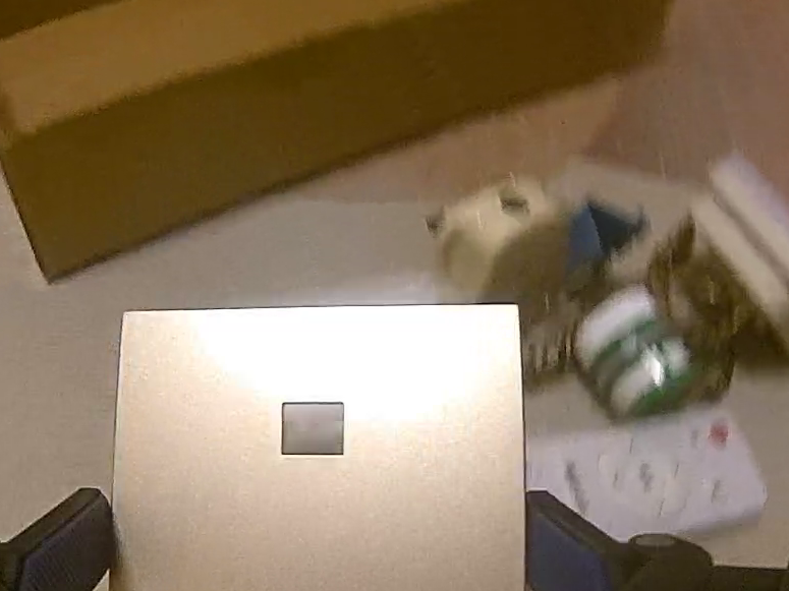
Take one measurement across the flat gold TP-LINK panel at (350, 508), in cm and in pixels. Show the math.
Real size ≈ 7.7 cm
Edges: (112, 502), (524, 513)
Size in the image = √((524 - 112)² + (513 - 502)²) = 412 px
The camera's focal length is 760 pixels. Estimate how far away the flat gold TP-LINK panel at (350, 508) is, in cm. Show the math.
Depth = focal length · real size / size in the image = 760 · 7.7 / 412 = 14.2 cm
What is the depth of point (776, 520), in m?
0.206
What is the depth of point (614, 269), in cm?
27.7
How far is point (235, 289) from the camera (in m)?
0.273
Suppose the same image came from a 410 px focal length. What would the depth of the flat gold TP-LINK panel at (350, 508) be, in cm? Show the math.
Depth = focal length · real size / size in the image = 410 · 7.7 / 412 = 7.7 cm
